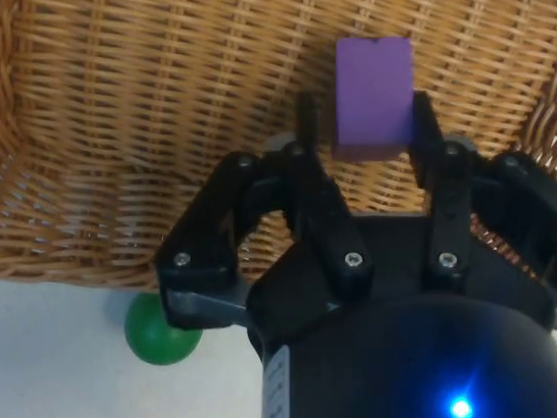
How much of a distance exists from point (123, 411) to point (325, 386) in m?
0.327

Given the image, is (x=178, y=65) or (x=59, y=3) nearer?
(x=59, y=3)

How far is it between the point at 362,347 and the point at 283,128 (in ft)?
0.613

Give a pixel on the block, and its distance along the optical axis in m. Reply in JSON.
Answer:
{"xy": [374, 77], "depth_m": 0.225}

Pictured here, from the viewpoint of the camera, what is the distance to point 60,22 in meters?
0.249

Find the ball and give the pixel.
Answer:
(159, 329)

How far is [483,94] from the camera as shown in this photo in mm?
297

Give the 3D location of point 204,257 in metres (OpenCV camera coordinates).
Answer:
(-0.018, 0.012, 0.154)

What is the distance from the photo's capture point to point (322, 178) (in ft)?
0.547

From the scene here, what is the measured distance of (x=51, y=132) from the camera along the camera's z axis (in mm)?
274

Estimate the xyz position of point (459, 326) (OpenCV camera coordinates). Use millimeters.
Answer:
(33, 21, 114)

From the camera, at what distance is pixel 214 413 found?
0.417 m

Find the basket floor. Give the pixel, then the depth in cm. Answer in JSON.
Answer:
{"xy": [98, 77], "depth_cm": 26.4}

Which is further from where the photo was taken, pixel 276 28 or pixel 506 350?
pixel 276 28

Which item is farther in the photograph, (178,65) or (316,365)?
(178,65)

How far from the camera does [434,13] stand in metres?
0.271

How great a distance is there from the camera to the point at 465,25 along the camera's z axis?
0.905 ft

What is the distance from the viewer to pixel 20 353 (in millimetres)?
359

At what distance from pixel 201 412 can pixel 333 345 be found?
32.3 cm

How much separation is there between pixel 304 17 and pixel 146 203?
10.9 centimetres
